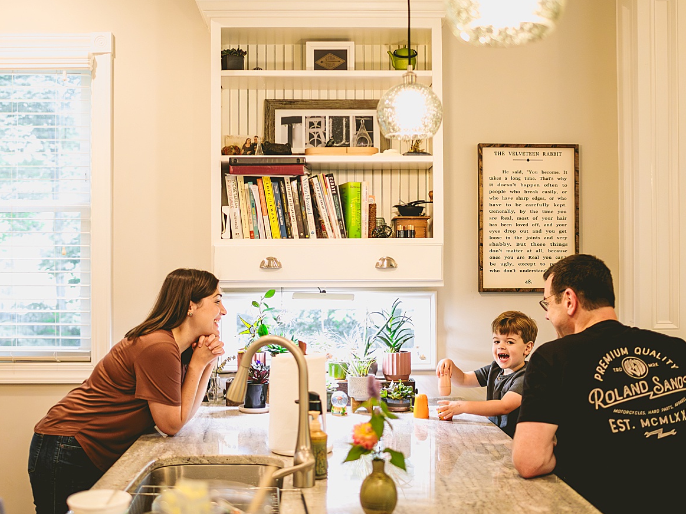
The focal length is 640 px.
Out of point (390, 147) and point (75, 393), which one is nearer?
point (75, 393)

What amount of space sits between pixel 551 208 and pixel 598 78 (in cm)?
69

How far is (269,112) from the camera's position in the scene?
3.03 meters

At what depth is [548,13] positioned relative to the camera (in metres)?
1.37

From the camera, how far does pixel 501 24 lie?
4.58ft

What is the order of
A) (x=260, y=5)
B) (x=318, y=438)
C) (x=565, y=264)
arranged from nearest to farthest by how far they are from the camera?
(x=318, y=438) → (x=565, y=264) → (x=260, y=5)

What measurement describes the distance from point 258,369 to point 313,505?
1.13 m

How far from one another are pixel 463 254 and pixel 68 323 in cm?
193

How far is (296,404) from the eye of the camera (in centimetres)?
189

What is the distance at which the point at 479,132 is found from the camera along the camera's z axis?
314cm

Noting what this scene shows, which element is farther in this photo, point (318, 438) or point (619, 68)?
point (619, 68)

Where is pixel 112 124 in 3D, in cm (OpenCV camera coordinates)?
(-110, -64, 304)

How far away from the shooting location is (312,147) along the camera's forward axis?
2.96 meters

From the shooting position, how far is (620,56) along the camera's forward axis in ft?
10.3

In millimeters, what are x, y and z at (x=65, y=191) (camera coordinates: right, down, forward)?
(-1331, -313, 3044)

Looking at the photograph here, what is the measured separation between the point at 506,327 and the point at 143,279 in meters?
1.69

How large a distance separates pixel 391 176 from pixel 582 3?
1.28 metres

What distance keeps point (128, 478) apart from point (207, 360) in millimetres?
629

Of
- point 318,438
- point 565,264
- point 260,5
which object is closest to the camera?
point 318,438

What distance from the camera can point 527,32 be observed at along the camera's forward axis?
1411mm

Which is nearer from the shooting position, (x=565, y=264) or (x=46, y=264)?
(x=565, y=264)

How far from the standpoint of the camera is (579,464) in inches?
68.7

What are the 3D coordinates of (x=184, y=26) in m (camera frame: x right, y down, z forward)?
(-0.76, -1.11, 3.08)
